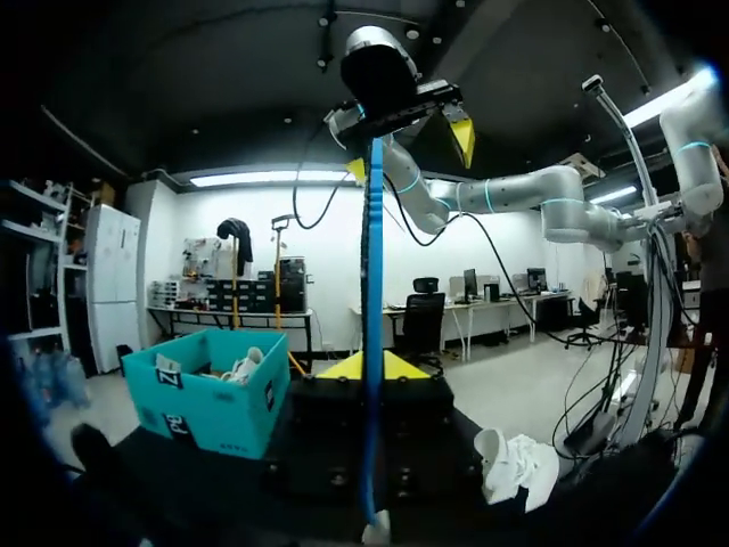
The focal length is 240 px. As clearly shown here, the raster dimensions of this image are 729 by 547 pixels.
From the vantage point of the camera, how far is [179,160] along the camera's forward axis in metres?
2.534

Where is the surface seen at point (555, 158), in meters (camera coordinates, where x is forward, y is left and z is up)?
(3.026, -3.349, 1.972)

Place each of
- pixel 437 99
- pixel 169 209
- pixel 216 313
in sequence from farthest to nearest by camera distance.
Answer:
pixel 169 209, pixel 216 313, pixel 437 99

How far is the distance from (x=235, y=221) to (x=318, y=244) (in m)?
1.181

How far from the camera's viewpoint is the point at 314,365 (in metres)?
2.944

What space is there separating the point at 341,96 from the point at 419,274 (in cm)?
266.1

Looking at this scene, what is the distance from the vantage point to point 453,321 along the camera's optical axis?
333.5 cm

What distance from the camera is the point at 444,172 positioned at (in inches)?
130.77

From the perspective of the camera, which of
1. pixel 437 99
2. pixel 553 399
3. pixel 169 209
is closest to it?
pixel 437 99

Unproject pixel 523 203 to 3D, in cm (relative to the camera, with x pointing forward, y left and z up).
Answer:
(48.9, -37.9, 16.0)

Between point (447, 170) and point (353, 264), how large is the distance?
6.622ft

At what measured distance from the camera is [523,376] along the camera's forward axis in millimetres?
1933

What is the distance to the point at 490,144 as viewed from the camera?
11.243 ft

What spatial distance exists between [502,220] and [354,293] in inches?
112.42

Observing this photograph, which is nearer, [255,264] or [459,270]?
[255,264]

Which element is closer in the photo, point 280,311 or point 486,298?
point 280,311

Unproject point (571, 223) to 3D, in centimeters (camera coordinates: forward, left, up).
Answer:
(38.6, -44.6, 9.8)

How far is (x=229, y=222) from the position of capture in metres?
2.252

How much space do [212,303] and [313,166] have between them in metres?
2.155

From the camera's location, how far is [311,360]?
115.06 inches

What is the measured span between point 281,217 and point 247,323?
159.4cm

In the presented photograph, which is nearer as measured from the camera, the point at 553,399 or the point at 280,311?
the point at 553,399

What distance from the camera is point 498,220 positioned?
3698 mm
